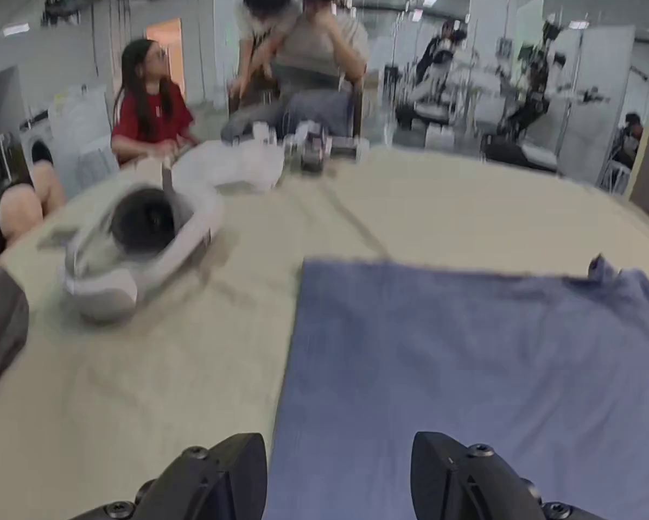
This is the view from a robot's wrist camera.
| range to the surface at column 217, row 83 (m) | 5.7 |
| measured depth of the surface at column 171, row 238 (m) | 0.5 |
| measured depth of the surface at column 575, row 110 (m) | 2.3 |
